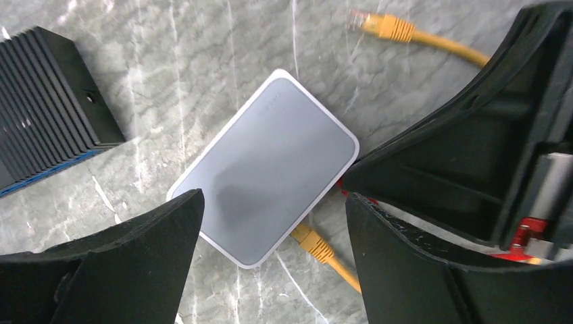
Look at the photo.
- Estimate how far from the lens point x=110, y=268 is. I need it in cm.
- about 7.2 cm
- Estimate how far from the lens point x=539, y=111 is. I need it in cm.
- about 10.6 cm
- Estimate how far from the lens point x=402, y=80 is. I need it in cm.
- about 19.3 cm
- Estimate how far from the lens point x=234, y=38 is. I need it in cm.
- about 18.0 cm
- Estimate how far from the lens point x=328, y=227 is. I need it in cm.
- about 19.9 cm
